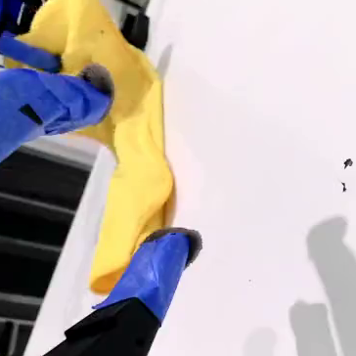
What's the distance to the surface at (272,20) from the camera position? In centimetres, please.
20.1 centimetres.
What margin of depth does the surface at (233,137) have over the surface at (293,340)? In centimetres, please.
6.7 centimetres.
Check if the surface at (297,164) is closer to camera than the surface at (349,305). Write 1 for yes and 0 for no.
0
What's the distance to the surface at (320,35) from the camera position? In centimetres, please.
16.6 centimetres.
